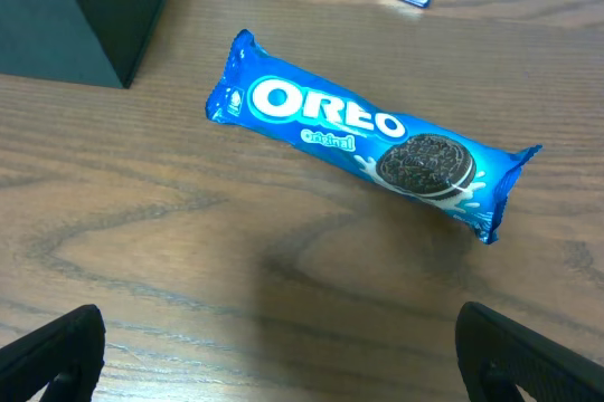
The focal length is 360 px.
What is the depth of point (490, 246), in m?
0.210
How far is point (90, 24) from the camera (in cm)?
20.0
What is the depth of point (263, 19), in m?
0.282
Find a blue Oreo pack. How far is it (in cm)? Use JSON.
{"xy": [435, 166], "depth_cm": 18.5}
